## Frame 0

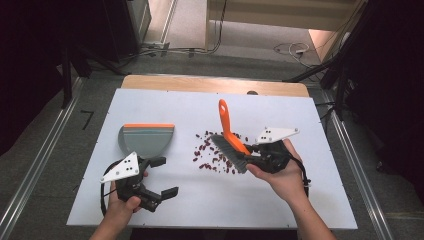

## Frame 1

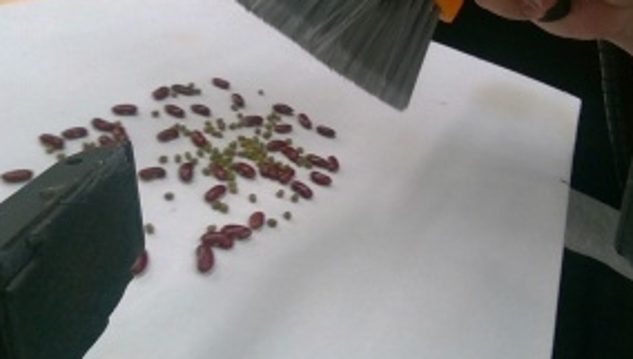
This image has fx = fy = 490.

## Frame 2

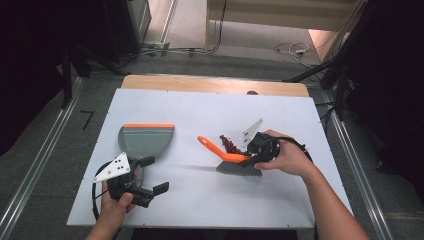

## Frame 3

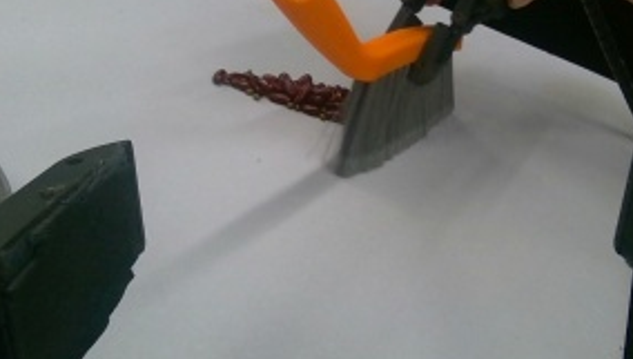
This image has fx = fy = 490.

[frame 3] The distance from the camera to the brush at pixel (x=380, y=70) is twenty-eight centimetres.
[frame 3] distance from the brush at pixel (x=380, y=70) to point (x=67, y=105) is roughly eighteen centimetres
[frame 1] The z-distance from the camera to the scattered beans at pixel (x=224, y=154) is thirty-two centimetres.
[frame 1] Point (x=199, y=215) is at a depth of twenty-eight centimetres.
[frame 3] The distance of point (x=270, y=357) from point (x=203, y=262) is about five centimetres.
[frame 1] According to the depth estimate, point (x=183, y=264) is twenty-five centimetres from the camera.
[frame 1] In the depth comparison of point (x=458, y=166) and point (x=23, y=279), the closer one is point (x=23, y=279).
